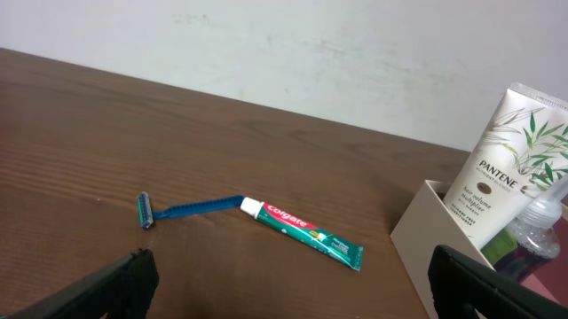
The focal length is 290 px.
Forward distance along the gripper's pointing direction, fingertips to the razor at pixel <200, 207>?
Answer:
195 mm
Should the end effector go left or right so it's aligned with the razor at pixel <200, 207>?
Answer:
left
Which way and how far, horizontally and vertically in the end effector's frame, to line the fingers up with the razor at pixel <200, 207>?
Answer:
left: 97 mm and down: 117 mm
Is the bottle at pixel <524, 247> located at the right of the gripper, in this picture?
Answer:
yes
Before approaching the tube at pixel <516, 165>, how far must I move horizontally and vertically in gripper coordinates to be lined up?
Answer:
right: 188 mm and down: 34 mm
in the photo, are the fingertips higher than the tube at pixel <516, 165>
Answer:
no
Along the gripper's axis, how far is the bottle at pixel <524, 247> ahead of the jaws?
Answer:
124 mm
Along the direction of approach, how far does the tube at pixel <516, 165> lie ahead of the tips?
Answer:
138 mm
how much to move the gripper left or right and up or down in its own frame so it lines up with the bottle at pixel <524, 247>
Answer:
right: 212 mm and down: 110 mm
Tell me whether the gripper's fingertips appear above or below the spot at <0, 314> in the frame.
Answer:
above
